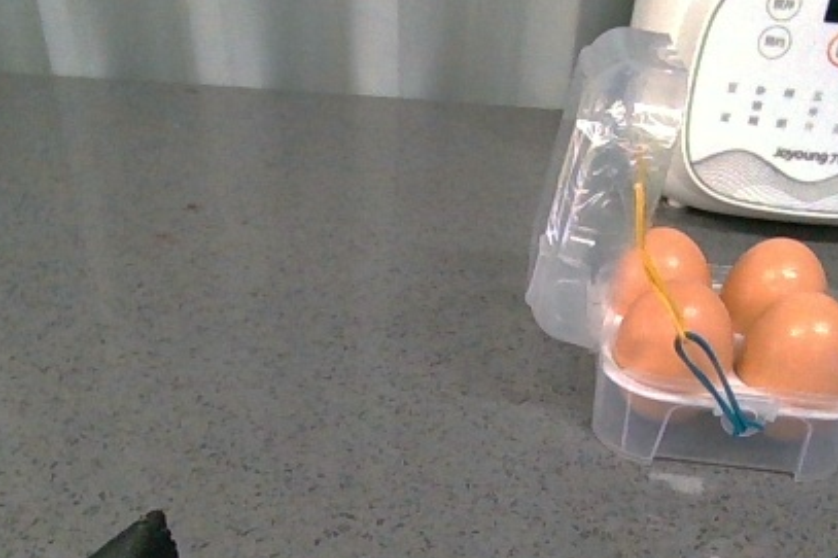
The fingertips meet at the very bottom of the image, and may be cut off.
1. How far forward along the gripper's pointing direction does the box at [731, 427] sit relative to the gripper's fingertips? I need it in mm. No need to be exact.
approximately 164 mm
2. Looking at the gripper, is the box at [731, 427] off to its left or its right?
right
